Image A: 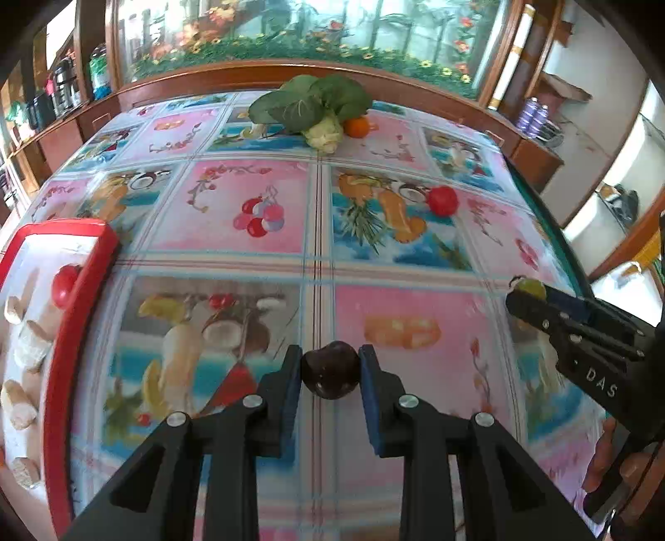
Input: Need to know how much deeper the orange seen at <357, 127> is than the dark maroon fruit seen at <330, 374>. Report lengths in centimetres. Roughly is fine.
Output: 17
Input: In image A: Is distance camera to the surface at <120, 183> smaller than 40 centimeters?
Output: yes
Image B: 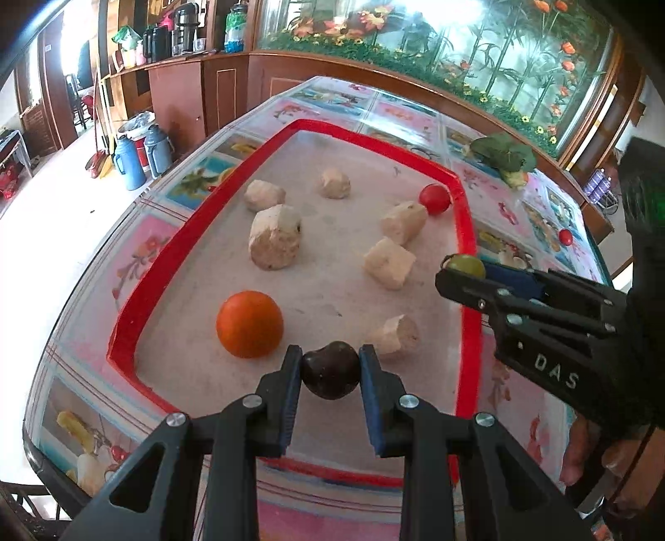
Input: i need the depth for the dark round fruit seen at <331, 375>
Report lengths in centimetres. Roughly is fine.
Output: 10
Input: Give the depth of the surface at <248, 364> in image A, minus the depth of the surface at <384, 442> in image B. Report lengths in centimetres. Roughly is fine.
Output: 7
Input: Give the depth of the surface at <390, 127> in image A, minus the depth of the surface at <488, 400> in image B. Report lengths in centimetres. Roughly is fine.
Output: 16
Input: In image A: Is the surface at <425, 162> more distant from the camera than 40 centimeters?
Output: no
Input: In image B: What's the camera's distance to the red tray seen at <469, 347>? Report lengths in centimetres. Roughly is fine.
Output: 14
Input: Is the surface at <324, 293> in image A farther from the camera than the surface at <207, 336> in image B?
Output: yes
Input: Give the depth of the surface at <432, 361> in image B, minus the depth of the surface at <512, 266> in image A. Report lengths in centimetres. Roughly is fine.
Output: -5
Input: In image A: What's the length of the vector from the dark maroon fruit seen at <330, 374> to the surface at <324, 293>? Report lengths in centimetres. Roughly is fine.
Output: 7
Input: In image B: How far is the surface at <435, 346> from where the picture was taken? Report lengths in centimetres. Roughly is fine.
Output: 16
